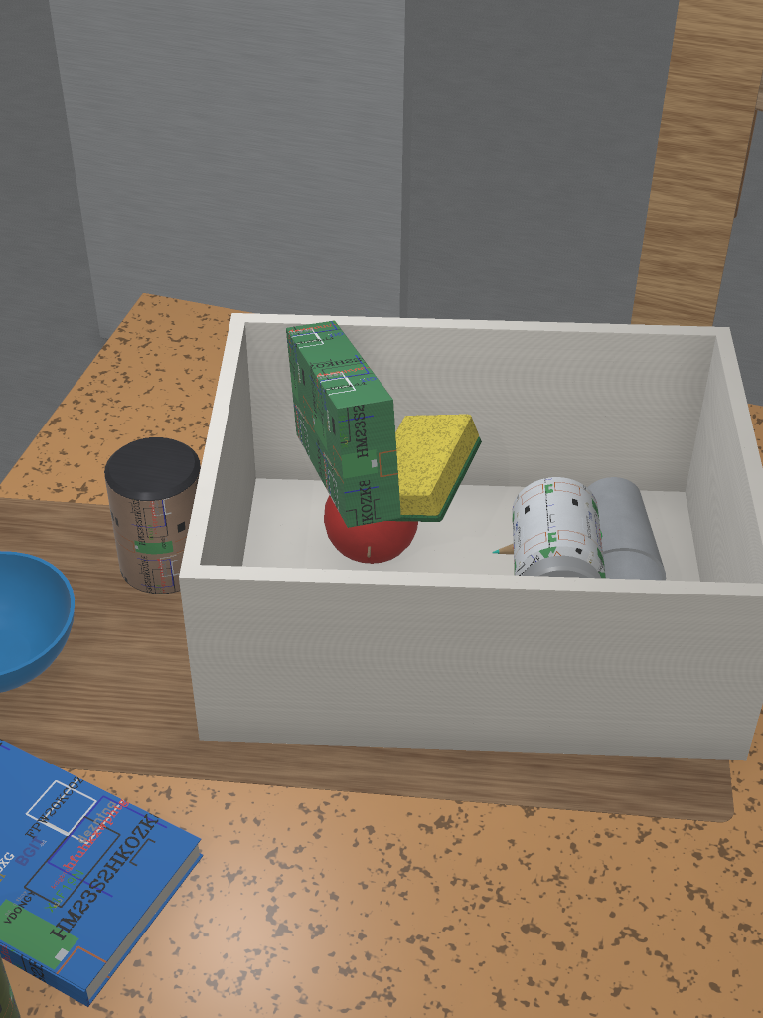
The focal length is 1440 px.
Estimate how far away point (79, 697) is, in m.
1.090
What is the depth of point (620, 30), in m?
3.551
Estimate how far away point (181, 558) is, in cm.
114.5
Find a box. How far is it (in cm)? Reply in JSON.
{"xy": [345, 423], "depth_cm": 100.5}
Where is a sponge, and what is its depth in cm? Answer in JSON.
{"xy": [433, 462], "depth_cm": 110.7}
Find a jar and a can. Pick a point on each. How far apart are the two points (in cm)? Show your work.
Jar: at (557, 530), depth ≈ 101.4 cm
Can: at (152, 509), depth ≈ 110.2 cm
Difference across the image ≈ 29.9 cm
Depth difference = 110.2 - 101.4 = 8.8 cm
Distance = √(difference across the image² + depth difference²) = √(29.9² + 8.8²) = 31.2 cm
